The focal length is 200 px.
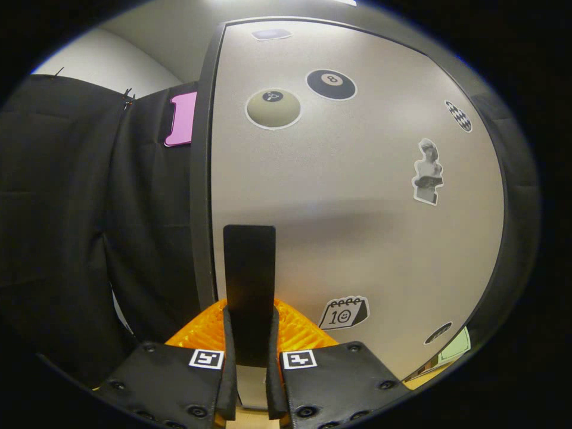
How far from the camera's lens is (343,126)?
13.5 cm

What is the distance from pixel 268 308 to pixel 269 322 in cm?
1.1

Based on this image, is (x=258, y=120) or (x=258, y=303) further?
(x=258, y=120)

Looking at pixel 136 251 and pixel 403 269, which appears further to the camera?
pixel 136 251

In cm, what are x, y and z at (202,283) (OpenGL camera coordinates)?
(-6.8, -6.6, -13.8)

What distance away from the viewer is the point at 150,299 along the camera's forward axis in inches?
15.07

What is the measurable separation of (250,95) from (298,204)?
11.9 centimetres

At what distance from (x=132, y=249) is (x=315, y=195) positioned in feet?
1.660

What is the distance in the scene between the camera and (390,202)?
0.135 metres

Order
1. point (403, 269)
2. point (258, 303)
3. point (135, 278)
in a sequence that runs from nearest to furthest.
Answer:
point (258, 303) < point (403, 269) < point (135, 278)

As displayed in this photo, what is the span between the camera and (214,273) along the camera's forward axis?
0.456ft

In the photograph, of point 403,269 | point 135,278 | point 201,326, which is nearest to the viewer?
point 201,326

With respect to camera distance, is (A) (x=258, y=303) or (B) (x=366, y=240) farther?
(B) (x=366, y=240)

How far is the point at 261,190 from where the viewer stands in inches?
5.48

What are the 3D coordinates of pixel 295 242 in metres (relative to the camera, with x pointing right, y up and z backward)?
(0.008, -0.023, -0.139)

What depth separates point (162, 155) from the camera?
41.0 cm

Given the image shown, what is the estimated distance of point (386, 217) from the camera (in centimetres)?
13.5

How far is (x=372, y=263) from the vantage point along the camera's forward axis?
13.6 centimetres

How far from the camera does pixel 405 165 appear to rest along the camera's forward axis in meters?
0.133

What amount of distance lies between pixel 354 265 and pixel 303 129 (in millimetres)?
125

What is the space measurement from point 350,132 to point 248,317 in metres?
0.166

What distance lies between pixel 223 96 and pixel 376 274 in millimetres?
223

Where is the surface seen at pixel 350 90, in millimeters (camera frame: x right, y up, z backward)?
(65, 126, -133)
